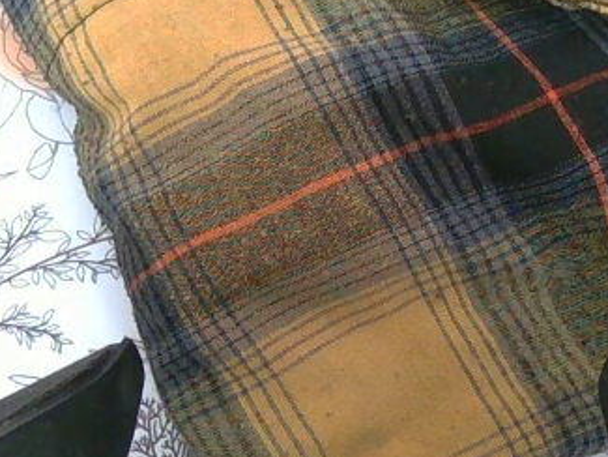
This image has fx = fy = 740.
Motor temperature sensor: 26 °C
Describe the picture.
A plaid fabric in yellow, green, navy and grey with red-orange stripes lies over a white surface printed with dark plant line drawings, with a dark gripper finger at the lower left.
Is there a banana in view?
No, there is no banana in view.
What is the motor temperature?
The motor temperature is 26 °C.
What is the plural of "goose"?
Geese
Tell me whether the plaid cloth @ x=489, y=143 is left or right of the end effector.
Right
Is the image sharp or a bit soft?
The image is a bit soft and grainy, though the main patterns are still clear.
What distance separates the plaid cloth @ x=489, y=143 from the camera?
~156 mm
